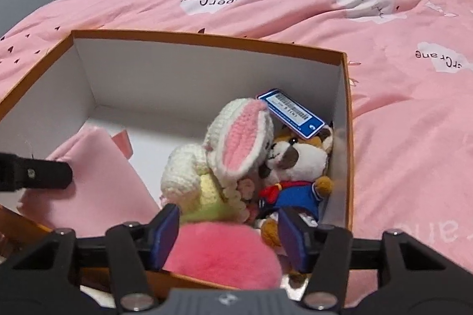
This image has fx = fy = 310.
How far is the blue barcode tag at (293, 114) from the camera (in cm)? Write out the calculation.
Actual span ~ 6.4 cm
Edges: (264, 93), (318, 133)
Apparent span = sqrt((318 - 264)**2 + (133 - 93)**2) = 67 px
Depth = focal length * actual span / apparent span = 310 * 6.4 / 67 = 29.6 cm
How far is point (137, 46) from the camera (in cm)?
30.9
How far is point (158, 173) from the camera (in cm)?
31.5
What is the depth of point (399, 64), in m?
0.486
